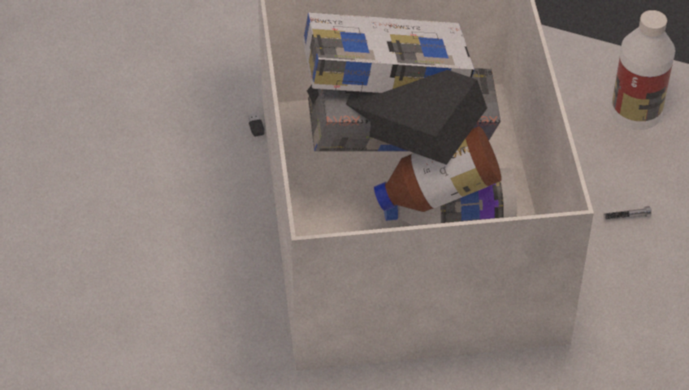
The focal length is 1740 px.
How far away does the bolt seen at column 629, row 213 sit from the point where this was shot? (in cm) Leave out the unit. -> 199
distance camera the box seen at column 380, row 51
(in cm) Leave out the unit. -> 187
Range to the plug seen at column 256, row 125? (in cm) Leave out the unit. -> 208
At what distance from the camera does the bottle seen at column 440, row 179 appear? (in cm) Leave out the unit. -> 187
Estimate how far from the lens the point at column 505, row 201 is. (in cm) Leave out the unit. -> 194
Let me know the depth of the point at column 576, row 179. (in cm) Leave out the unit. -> 176
